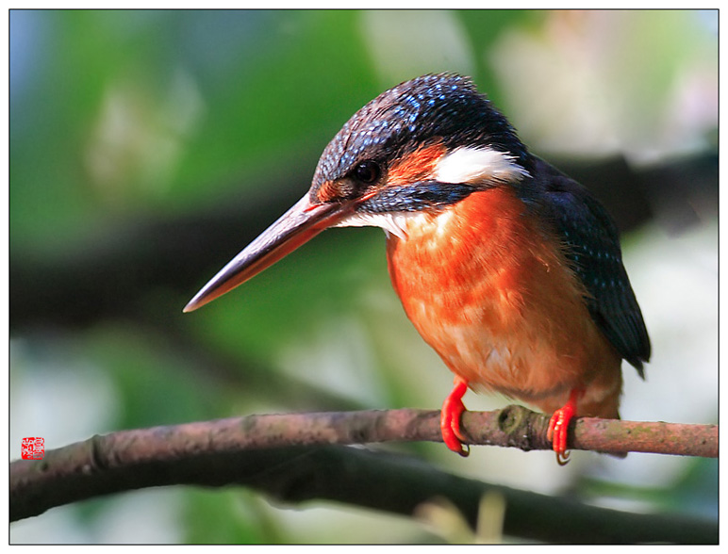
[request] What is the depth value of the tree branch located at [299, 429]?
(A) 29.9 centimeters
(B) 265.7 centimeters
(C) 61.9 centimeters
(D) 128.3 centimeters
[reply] A
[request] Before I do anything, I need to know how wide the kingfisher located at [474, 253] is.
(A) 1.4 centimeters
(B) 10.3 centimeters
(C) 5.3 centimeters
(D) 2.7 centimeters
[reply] C
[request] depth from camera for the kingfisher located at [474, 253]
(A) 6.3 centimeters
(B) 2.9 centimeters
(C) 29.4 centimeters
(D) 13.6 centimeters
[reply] C
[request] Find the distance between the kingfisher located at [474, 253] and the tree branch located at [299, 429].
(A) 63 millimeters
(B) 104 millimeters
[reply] A
